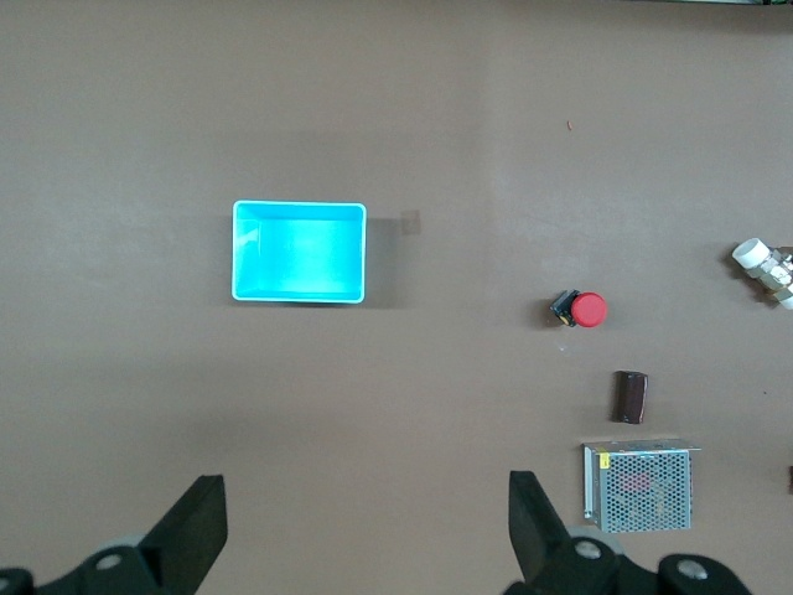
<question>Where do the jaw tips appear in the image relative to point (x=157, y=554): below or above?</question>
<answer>Above.</answer>
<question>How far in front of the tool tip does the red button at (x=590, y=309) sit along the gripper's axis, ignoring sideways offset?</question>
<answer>14.2 inches.</answer>
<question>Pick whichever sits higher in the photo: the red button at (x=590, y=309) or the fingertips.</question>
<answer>The red button at (x=590, y=309).</answer>
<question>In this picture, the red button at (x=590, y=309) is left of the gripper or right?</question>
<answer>Right.</answer>
